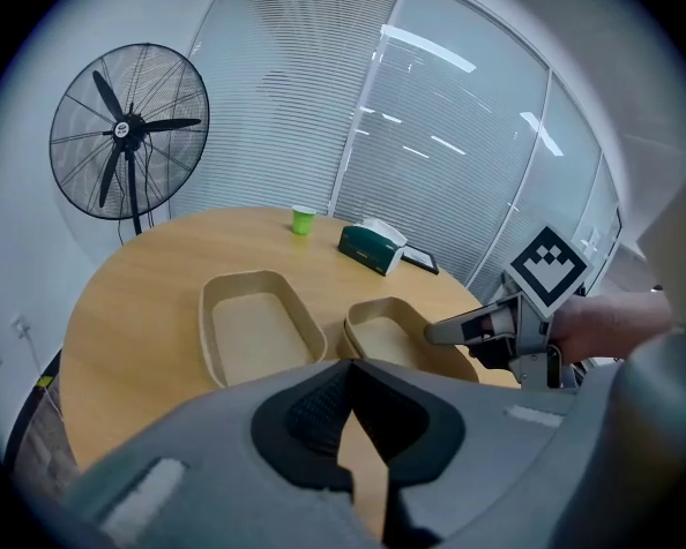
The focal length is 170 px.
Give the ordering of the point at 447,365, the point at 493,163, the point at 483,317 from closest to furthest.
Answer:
1. the point at 483,317
2. the point at 447,365
3. the point at 493,163

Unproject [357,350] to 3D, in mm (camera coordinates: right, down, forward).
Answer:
(15, 81, 177)

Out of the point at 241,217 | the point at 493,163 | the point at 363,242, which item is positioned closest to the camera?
the point at 363,242

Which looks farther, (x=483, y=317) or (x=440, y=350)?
(x=440, y=350)

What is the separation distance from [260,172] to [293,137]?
0.24 meters

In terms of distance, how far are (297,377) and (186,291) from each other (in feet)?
0.85

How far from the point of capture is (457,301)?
438 millimetres

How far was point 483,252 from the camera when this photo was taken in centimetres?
99.1

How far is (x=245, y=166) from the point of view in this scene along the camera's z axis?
0.76 metres

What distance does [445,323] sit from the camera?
0.18 m

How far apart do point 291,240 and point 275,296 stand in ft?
0.82

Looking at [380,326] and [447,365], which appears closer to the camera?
[447,365]

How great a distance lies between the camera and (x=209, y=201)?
0.84m

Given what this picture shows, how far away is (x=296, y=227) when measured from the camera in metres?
0.51

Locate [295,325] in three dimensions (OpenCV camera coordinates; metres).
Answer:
(-0.064, 0.068, 0.223)

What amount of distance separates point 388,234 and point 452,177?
2.302 ft

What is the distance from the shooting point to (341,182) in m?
0.81

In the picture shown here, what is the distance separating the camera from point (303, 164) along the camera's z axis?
772 millimetres

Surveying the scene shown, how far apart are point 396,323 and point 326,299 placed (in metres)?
0.12

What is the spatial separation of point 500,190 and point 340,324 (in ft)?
4.07

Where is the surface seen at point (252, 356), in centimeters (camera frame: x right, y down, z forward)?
(-10.0, 9.1, 17.0)

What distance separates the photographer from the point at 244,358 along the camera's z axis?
0.17 meters

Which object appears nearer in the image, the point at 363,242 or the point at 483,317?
the point at 483,317
